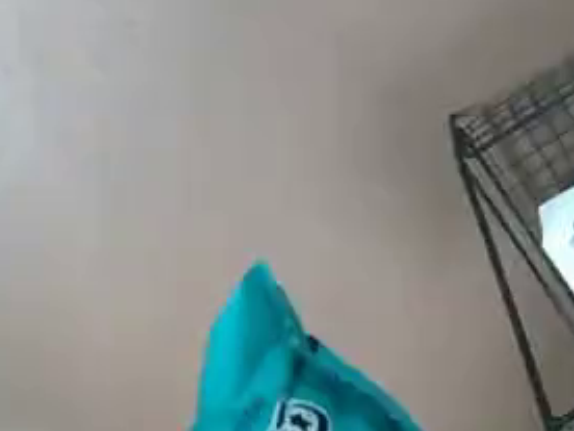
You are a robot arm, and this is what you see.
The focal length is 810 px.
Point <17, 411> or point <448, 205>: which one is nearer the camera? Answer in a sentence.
When point <17, 411> and point <448, 205> are compared by distance to the camera, the closer is point <448, 205>.
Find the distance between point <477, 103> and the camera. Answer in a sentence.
The depth at point <477, 103> is 46.8 cm.
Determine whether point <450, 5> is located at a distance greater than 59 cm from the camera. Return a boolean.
false
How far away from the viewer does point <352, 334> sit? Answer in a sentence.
From the look of it, point <352, 334> is 55.0 cm from the camera.
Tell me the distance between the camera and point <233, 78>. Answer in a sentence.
Along the camera's viewing axis, point <233, 78> is 48.4 cm out.
